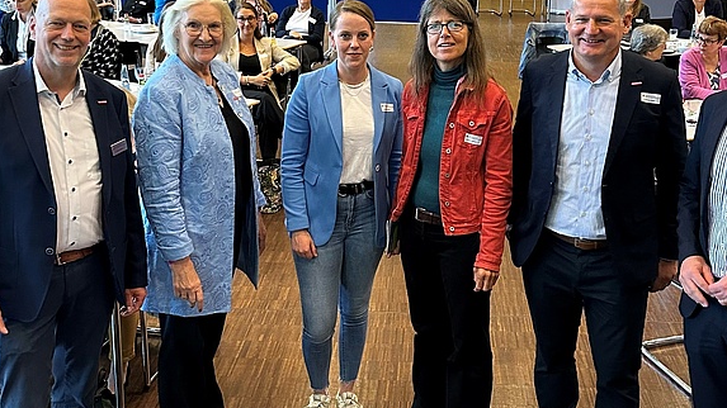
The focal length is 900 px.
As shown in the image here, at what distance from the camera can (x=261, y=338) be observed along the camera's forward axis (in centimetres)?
446

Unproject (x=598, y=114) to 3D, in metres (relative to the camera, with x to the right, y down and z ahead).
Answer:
(0.71, -0.27, 2.70)

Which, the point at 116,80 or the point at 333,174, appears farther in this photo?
the point at 116,80

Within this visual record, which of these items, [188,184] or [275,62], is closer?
[188,184]

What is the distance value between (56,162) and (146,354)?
164 centimetres

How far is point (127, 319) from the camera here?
12.6 ft

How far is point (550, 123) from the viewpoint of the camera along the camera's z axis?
2.78 metres

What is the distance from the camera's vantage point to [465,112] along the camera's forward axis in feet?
9.40

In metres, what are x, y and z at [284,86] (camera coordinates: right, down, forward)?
(-0.70, -1.05, 8.11)

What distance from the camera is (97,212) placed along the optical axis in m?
2.67

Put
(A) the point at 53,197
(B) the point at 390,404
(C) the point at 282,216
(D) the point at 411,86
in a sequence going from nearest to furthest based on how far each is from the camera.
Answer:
(A) the point at 53,197
(D) the point at 411,86
(B) the point at 390,404
(C) the point at 282,216

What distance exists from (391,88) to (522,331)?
1.89 m

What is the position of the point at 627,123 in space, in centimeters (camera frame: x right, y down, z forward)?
(78, -24, 266)

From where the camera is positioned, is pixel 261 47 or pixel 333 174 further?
pixel 261 47

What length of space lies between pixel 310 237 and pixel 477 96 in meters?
0.77

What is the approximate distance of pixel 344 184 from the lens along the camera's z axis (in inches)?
123

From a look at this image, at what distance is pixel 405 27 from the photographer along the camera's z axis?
49.9 ft

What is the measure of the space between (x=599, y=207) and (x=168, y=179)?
1.34 m

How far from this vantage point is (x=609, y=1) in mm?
2606

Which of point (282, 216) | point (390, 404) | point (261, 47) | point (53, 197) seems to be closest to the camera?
point (53, 197)

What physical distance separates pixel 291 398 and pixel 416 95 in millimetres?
1568

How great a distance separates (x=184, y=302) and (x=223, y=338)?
1.50 m

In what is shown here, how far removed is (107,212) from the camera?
2.66 metres
